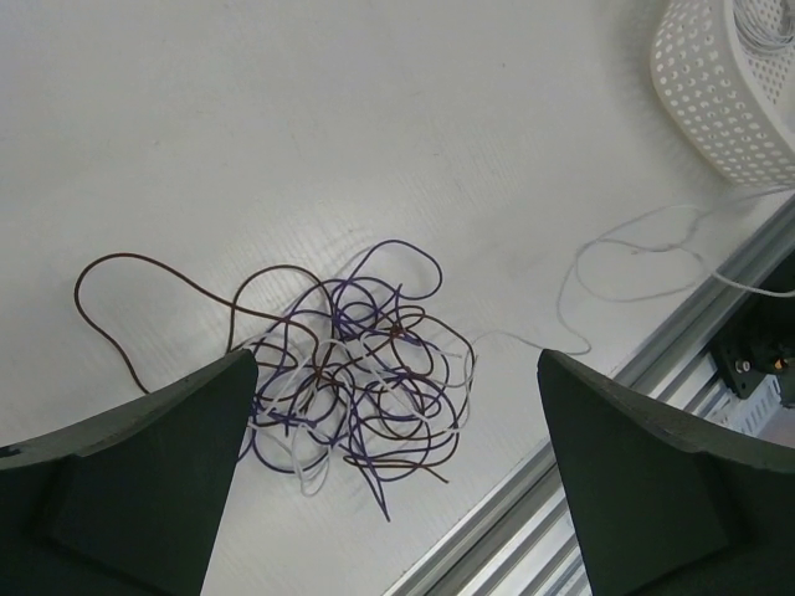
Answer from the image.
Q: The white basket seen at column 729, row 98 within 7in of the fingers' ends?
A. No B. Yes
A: A. No
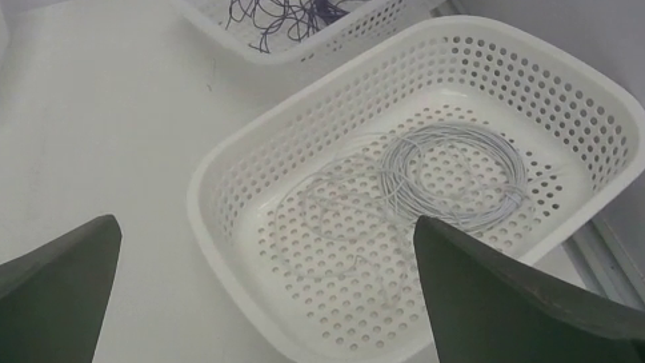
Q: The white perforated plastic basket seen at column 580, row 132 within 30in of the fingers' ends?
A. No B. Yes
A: B. Yes
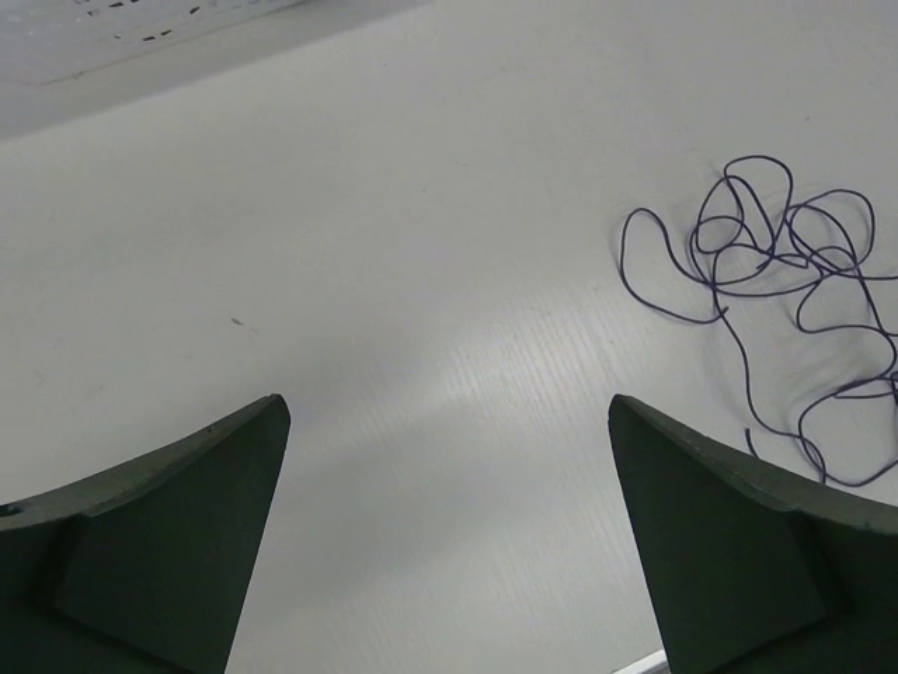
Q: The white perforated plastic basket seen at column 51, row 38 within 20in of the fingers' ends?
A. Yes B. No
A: A. Yes
